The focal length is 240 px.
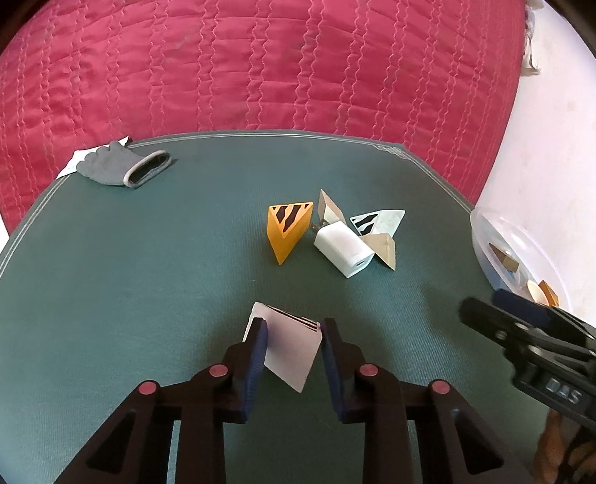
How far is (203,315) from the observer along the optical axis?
0.478 ft

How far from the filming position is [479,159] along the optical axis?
629mm

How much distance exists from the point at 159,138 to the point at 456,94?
0.73 meters

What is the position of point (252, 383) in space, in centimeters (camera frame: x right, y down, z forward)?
(-1.6, 5.0, 7.5)

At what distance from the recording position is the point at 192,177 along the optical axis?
0.28m

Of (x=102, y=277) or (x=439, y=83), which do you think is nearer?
(x=102, y=277)

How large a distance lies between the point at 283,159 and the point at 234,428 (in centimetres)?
33.7

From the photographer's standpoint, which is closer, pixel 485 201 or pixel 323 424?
pixel 323 424

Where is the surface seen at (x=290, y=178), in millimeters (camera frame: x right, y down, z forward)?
(-10, -82, 304)

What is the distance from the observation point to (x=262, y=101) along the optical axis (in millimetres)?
422

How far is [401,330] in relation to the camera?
15.7cm

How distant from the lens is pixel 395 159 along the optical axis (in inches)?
17.46

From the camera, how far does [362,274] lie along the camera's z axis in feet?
0.64

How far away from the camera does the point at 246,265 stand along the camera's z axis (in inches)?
7.25

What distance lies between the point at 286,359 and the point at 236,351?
3.4 centimetres

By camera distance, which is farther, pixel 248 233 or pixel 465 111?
pixel 465 111

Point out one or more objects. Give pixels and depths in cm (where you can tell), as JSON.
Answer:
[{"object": "white charger cube", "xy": [343, 249], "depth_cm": 18.3}, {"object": "grey glove", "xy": [126, 168], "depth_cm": 25.1}, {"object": "white triangular block", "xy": [290, 347]}, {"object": "pale blue striped wedge", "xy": [379, 221], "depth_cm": 20.5}, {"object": "orange striped wedge", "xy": [288, 231], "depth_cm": 17.6}, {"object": "red quilted bedspread", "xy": [255, 57], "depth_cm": 35.8}]

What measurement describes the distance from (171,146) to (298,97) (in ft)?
0.87
